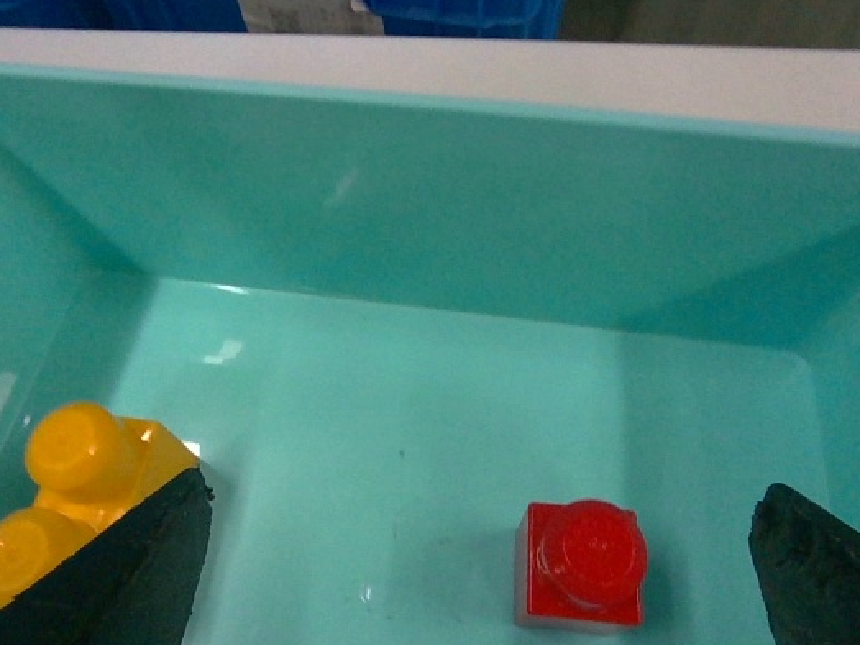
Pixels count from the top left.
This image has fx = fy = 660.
How far ahead of your fingertips is the red block, counting only the way the gripper faces? I need it in centimeters. Round it. Return JSON.
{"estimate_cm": 4}

Left or right: which way must the jaws travel to line up with the red block? Return JSON.
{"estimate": "right"}

wrist camera vertical offset from the gripper's centerline to the red block
I need it in centimeters. Round it. Return JSON. Use signs: + is down.
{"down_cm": 5}

